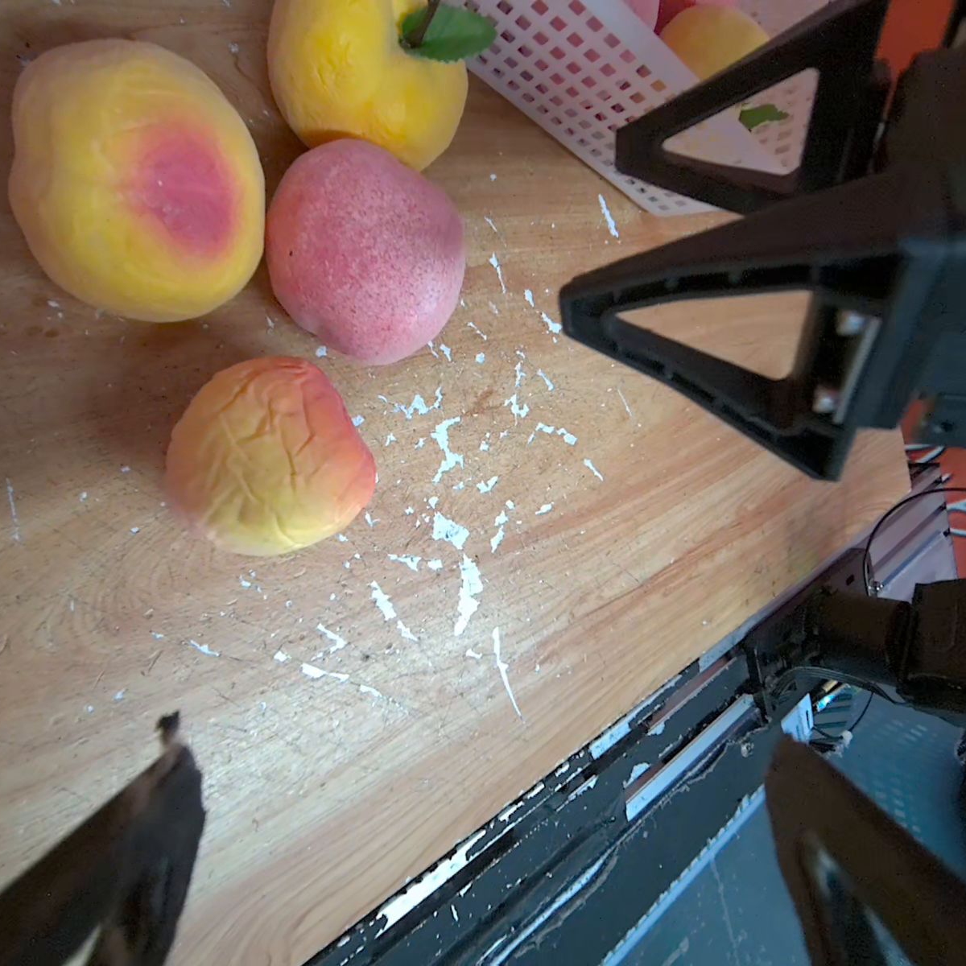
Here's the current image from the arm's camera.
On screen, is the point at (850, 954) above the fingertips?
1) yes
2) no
2)
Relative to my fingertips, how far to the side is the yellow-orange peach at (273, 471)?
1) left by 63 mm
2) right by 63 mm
1)
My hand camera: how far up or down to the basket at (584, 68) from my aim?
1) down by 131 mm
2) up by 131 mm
2)
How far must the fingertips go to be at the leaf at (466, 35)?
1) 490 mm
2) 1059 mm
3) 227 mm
3)
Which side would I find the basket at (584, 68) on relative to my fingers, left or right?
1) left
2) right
2)
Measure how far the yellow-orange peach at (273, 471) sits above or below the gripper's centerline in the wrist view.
up by 7 mm
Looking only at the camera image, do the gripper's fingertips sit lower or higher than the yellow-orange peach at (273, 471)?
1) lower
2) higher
1)
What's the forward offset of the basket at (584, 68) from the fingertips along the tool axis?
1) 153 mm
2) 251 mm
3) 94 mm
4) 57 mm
2)
